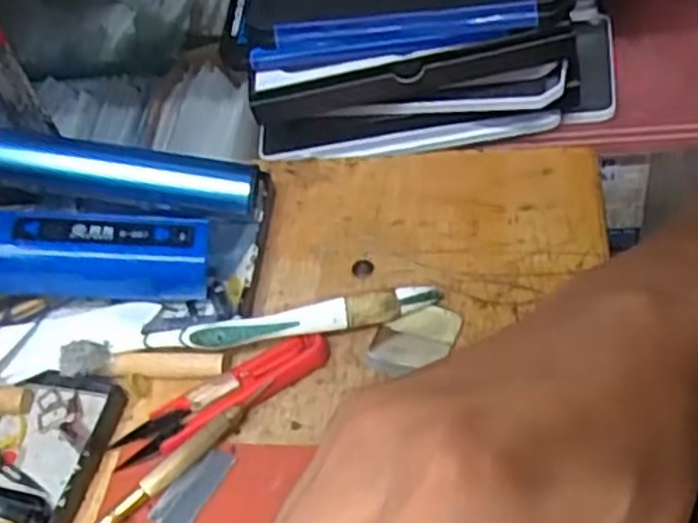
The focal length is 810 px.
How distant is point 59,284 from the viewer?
379mm

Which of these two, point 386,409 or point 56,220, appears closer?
point 386,409

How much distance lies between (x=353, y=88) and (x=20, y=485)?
25.0 centimetres

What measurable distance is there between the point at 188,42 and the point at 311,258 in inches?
13.60

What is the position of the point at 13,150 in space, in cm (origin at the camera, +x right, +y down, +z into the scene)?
(-16.7, -5.5, 40.5)

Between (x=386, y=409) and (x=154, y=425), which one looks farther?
(x=154, y=425)

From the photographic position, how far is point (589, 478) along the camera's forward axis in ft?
0.57

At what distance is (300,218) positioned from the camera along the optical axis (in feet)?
1.40

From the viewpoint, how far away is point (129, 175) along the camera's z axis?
0.41 metres

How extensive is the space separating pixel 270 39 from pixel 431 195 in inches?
4.70

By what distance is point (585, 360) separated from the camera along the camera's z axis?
19.7cm

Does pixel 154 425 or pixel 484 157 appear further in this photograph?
pixel 484 157

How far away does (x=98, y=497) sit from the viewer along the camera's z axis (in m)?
0.34

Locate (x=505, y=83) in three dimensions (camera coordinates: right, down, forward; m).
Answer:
(0.087, -0.098, 0.445)

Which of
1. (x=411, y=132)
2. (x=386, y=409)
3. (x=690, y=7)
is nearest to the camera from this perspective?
(x=386, y=409)

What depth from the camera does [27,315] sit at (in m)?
0.39

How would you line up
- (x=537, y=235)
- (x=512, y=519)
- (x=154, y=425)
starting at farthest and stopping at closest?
(x=537, y=235) > (x=154, y=425) > (x=512, y=519)

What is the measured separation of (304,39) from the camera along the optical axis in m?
0.42

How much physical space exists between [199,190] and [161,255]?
0.162 feet

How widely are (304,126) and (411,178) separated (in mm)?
79

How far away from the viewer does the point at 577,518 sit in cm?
17.2

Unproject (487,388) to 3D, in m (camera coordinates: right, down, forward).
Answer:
(0.032, 0.029, 0.187)

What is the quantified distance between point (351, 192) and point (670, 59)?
0.760ft
